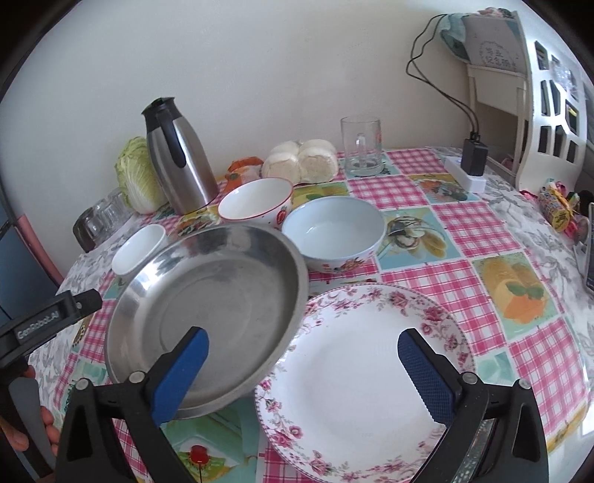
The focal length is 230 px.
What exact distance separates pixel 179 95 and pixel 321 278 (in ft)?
2.056

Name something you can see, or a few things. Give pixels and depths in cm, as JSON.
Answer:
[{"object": "white square bowl", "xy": [139, 249], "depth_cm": 34.1}, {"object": "red-rimmed bowl", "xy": [256, 201], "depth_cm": 35.9}, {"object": "steel thermos jug", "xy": [178, 159], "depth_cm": 35.5}, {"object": "steel plate", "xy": [208, 308], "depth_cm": 22.7}, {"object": "floral plate", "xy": [357, 371], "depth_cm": 17.9}, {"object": "pale blue bowl", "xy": [333, 231], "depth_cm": 28.0}]

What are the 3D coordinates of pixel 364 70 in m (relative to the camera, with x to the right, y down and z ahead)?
(0.166, -0.500, 0.423)

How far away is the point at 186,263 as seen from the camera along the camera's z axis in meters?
0.265

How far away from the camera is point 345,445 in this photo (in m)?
0.133

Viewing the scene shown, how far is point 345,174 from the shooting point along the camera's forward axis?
45.5 cm

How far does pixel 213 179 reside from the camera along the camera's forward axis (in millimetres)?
492

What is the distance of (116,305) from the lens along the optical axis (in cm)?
20.4

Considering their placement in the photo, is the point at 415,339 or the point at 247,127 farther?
the point at 247,127

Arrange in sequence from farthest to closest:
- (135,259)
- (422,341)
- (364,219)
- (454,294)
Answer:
(135,259) → (364,219) → (454,294) → (422,341)

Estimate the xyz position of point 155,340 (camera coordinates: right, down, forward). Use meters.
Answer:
(-0.159, 0.085, 0.200)

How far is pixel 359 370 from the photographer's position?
0.179 metres

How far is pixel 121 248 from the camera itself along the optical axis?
310mm

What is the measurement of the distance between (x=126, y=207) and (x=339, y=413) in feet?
2.404

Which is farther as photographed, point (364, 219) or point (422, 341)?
point (364, 219)

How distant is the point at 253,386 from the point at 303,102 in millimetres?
619

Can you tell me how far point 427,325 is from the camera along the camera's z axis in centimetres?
18.4

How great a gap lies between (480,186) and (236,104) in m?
0.612
